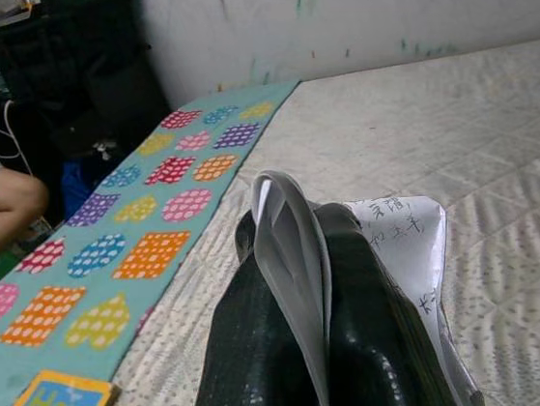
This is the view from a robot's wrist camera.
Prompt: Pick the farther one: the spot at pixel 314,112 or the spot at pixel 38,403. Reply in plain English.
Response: Between the spot at pixel 314,112 and the spot at pixel 38,403, the greater distance from the camera belongs to the spot at pixel 314,112.

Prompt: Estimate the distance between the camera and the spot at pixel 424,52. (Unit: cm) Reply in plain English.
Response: Looking through the camera, the spot at pixel 424,52 is about 120.8 centimeters away.

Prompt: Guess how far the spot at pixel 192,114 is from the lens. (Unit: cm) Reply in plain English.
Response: The camera is separated from the spot at pixel 192,114 by 137.5 centimeters.

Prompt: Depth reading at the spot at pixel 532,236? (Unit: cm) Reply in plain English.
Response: From the viewpoint of this photo, the spot at pixel 532,236 is 55.3 centimeters away.

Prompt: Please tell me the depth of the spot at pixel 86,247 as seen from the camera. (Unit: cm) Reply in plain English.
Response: The spot at pixel 86,247 sits 90.1 centimeters from the camera.

